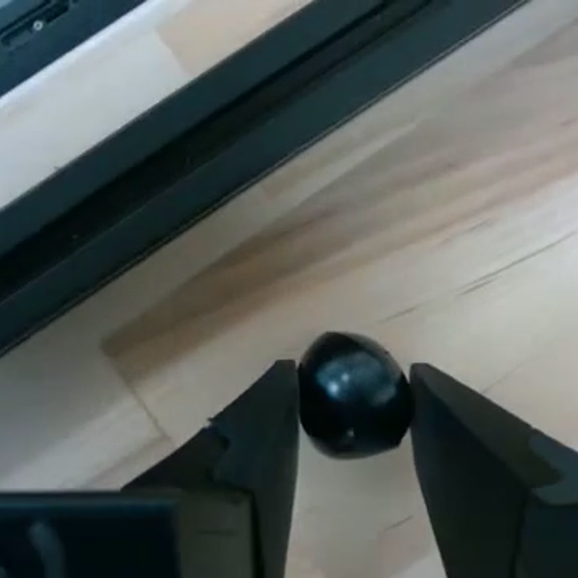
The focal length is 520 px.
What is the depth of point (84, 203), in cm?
11.1
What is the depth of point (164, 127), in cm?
11.1
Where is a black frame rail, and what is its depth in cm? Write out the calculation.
Location: (227, 129)
Endpoints: (91, 150), (156, 247)
Span in pixels = sqrt((156 - 91)^2 + (247 - 150)^2) = 117 px
Physical span: about 2.4 cm
Distance from the camera = focal length * physical span / span in pixels = 520 * 2.4 / 117 = 10.7 cm
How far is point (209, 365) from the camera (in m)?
0.120
